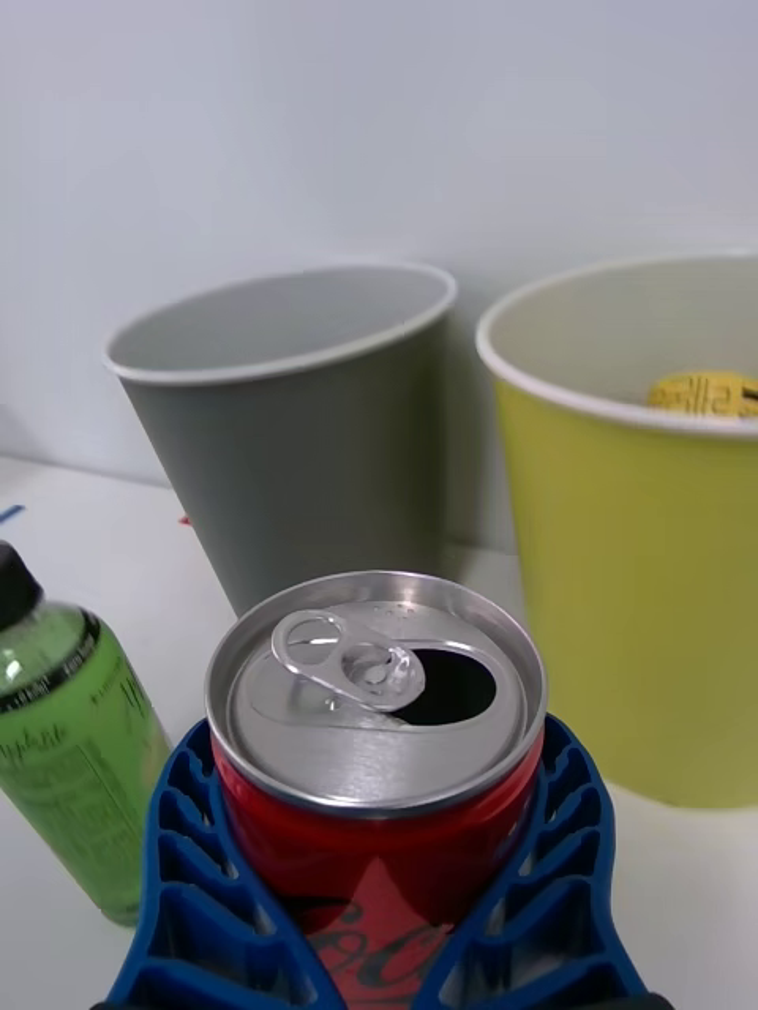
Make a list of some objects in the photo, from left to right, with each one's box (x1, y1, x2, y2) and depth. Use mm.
1. green plastic bottle: [0, 541, 169, 925], 236 mm
2. gray bucket: [106, 264, 456, 614], 296 mm
3. yellow-green bucket: [477, 254, 758, 806], 214 mm
4. yellow object: [647, 371, 758, 417], 335 mm

